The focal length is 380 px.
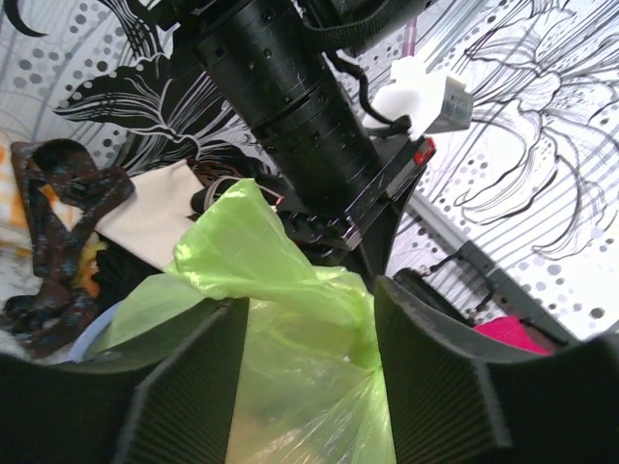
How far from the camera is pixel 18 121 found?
0.559 metres

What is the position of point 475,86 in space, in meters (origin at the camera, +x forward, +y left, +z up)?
(0.728, -0.321, 0.295)

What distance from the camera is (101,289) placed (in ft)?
1.739

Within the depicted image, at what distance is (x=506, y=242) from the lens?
627mm

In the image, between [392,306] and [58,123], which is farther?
[58,123]

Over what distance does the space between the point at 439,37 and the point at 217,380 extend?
0.879m

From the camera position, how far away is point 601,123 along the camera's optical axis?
58.2cm

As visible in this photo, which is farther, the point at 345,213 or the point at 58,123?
the point at 58,123

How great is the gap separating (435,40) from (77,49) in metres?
0.668

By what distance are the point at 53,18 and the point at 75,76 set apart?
0.255ft

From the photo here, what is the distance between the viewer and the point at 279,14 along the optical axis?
193 millimetres

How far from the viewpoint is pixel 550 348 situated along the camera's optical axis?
50.9 centimetres

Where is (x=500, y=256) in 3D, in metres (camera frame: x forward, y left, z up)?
(0.627, -0.318, -0.032)

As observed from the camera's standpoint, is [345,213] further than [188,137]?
No

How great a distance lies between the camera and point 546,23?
672mm

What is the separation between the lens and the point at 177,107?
66.0 cm

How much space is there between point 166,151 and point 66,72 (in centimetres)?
20.1

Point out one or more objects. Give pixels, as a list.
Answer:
- bag (253, 246)
